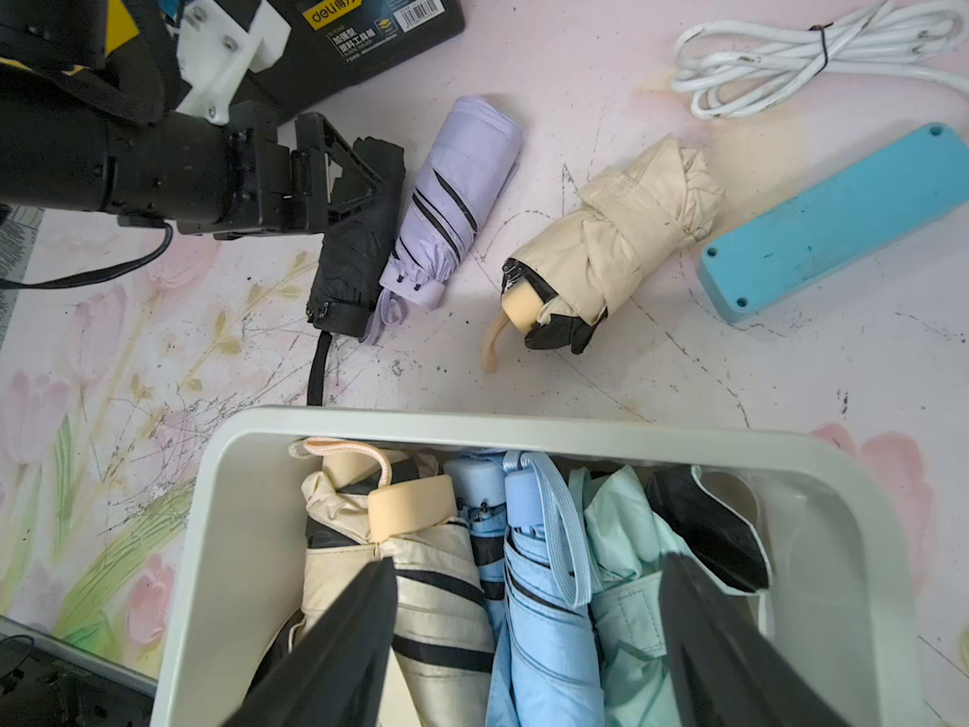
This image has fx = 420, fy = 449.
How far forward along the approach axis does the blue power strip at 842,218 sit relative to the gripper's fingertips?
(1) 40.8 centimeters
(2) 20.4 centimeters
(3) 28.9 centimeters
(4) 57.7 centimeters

2

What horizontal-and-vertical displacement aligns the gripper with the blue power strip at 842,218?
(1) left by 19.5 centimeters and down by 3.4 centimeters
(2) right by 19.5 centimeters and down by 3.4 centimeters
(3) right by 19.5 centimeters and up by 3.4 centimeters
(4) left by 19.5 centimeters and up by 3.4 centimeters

3

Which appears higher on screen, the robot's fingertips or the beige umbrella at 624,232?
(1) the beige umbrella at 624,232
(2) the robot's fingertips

1

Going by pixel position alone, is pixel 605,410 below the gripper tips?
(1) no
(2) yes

1

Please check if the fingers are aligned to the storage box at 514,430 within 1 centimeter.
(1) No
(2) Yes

1

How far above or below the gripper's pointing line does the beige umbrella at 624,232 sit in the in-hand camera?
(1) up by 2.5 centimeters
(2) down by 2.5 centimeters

1

